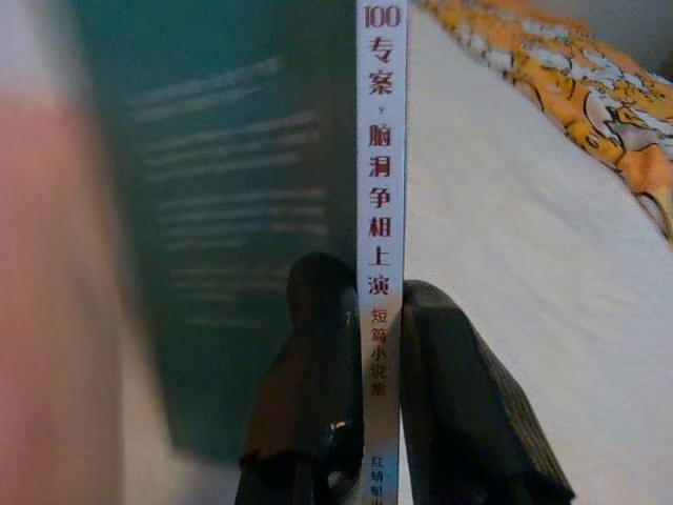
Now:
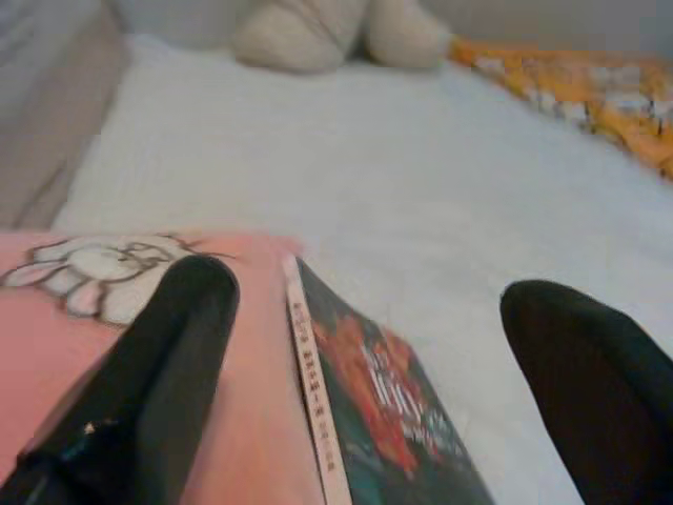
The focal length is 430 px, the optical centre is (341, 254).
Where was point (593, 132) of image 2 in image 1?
[514, 82]
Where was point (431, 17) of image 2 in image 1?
out of view
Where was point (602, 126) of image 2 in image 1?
[522, 79]
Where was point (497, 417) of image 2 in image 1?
hidden
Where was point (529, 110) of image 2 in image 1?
[457, 50]
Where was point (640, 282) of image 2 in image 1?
[526, 233]
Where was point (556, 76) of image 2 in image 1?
[490, 21]
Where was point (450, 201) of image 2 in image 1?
hidden
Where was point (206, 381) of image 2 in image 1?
on the gripper
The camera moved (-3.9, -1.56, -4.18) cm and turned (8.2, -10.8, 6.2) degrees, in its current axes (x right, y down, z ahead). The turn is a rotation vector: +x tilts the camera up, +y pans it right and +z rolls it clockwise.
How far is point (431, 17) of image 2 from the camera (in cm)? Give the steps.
In image 1: out of view, so can't triangulate
Estimated depth: about 95.2 cm
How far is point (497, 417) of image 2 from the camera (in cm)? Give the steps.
In image 1: hidden, so can't triangulate
Estimated depth: about 29.6 cm
